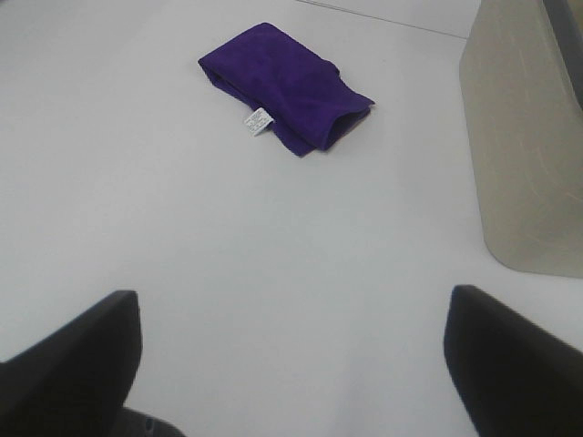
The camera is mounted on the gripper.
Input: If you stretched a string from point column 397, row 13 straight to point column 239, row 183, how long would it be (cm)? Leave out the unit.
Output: 36.0
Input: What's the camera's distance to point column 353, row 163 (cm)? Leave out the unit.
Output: 49.0
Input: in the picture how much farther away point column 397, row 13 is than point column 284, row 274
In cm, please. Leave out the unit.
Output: 22.3
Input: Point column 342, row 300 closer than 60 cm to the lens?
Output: Yes
